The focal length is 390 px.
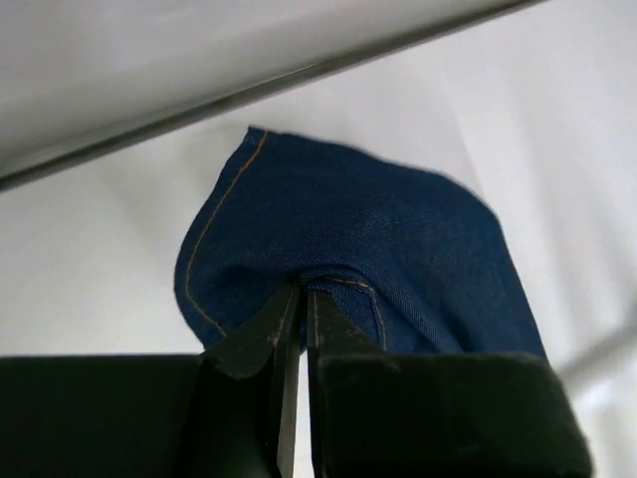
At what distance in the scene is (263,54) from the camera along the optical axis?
259mm

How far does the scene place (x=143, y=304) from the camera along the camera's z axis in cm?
26.3

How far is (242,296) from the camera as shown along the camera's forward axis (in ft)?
0.481

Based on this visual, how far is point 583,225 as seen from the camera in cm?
32.4

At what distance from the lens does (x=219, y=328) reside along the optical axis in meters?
0.152

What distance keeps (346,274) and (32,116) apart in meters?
0.232

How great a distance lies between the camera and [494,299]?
270 mm

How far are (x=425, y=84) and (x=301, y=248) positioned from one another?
0.201 metres

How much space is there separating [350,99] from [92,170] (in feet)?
0.583

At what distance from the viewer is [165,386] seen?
1.30 inches

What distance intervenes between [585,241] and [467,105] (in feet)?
0.517

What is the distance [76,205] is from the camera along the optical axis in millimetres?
247

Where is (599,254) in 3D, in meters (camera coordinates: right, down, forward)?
(0.239, 0.008, 0.331)

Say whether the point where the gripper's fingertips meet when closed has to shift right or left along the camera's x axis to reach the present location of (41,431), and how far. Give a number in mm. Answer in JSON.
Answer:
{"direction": "left", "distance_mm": 16}

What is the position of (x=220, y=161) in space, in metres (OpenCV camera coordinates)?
(-0.068, -0.055, 0.260)

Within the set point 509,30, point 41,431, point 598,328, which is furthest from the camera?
point 598,328

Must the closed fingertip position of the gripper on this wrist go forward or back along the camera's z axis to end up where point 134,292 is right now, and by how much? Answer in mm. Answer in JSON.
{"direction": "forward", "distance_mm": 112}

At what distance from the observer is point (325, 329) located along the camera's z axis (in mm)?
93

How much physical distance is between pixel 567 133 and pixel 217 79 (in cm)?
27.3

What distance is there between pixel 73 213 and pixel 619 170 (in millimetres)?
419

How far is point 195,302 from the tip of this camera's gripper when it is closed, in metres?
0.044

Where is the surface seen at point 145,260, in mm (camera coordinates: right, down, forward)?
(-117, 11, 260)

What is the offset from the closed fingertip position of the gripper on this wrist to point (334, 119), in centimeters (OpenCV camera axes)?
(1.5, -10.4, 12.4)

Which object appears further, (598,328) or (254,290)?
(598,328)

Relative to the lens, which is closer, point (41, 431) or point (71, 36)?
point (41, 431)

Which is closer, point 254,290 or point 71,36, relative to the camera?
point 254,290

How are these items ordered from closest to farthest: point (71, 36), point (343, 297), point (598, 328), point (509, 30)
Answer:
1. point (343, 297)
2. point (71, 36)
3. point (509, 30)
4. point (598, 328)
